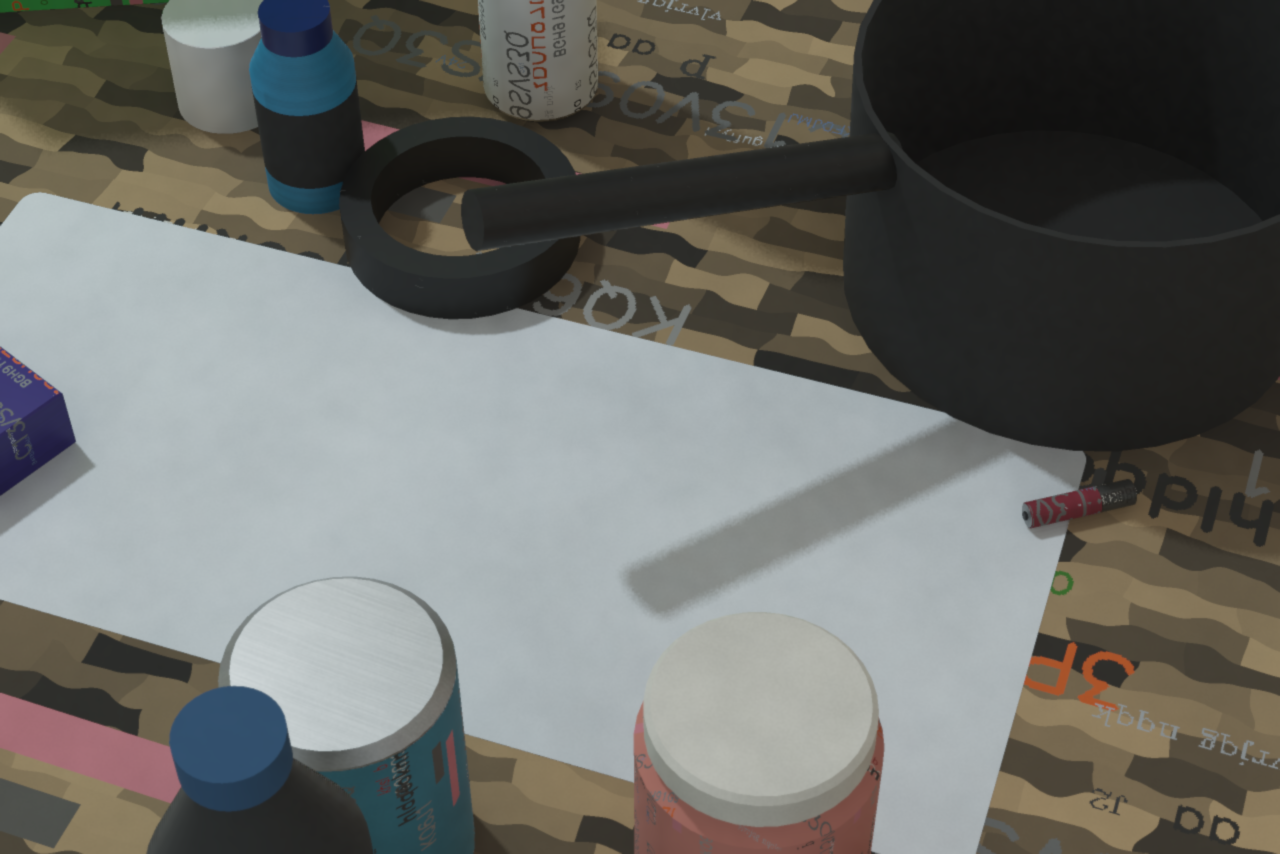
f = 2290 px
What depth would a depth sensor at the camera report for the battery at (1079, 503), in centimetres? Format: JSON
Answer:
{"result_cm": 88.3}
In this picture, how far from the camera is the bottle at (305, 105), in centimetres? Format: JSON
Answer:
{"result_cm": 96.3}
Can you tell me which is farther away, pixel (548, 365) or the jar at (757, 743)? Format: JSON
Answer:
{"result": "pixel (548, 365)"}
